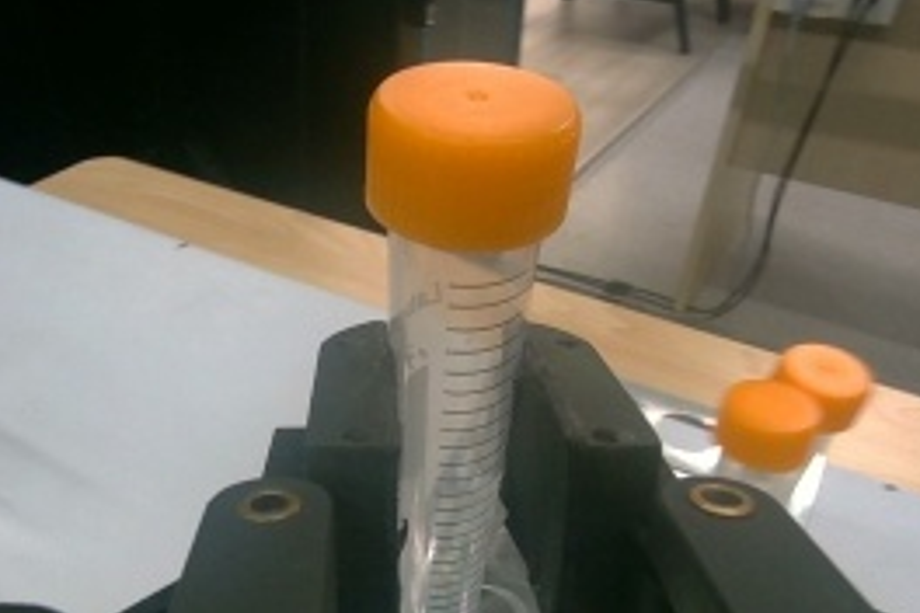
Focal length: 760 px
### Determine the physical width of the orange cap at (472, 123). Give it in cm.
1.8 cm

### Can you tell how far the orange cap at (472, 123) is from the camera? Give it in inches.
2.4 in

